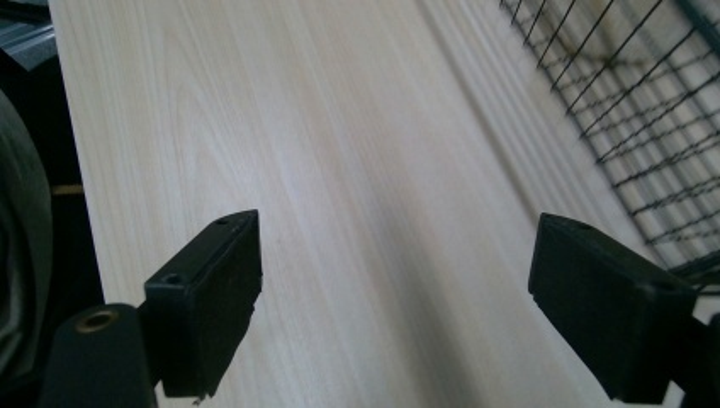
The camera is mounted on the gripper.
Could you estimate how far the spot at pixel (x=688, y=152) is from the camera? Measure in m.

It's about 0.162 m away.

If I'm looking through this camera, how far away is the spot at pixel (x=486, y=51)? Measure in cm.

18.7 cm.

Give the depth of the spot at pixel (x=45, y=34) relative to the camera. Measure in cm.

117.1 cm, roughly.

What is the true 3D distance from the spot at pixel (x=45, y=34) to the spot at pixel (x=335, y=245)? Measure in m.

Around 1.511 m, point to point.

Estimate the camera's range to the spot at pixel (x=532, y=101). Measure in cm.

That's 17.8 cm.

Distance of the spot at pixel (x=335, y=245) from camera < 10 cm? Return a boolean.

False

